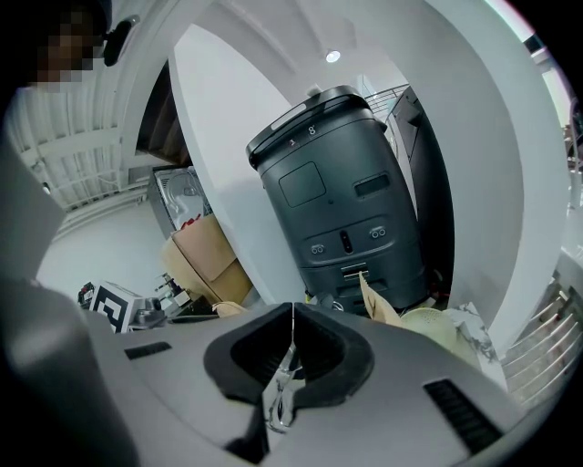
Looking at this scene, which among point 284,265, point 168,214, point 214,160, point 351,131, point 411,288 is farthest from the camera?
point 168,214

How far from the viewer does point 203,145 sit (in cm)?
52.0

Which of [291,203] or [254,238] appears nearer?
[291,203]

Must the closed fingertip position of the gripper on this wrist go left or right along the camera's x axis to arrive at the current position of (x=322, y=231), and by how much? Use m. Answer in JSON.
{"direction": "right", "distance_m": 0.117}

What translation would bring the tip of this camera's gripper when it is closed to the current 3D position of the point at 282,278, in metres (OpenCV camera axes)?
(-0.052, 0.199, 0.651)

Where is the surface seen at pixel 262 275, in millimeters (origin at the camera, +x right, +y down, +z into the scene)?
(-150, 201, 654)

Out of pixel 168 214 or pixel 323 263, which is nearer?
pixel 323 263

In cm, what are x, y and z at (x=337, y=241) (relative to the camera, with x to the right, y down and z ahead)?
(16.3, 2.6, 49.3)

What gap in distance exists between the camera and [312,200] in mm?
474

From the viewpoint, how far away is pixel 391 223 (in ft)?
1.33

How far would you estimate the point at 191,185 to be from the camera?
122.6 cm

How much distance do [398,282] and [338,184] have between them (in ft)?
1.47

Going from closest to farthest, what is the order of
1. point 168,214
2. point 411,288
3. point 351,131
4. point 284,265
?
point 351,131
point 411,288
point 284,265
point 168,214

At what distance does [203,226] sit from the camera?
0.57 meters

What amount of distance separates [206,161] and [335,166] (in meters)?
0.56

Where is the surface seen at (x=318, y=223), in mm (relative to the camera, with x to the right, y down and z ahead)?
(92, -40, 497)

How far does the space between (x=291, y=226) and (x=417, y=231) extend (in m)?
0.50

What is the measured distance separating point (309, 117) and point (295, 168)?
17.5 cm

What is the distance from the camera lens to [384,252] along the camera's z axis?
1.441ft

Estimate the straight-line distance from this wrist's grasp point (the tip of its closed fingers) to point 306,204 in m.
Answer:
0.42

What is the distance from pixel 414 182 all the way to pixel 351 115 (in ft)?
1.83

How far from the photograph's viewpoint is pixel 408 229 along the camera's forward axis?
403mm

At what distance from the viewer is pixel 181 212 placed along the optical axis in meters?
1.10

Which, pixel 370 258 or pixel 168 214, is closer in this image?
pixel 370 258

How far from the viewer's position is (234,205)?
0.61 meters

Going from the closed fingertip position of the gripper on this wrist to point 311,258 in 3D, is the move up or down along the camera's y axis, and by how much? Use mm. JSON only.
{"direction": "down", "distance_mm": 50}

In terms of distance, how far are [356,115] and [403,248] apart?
0.48 meters
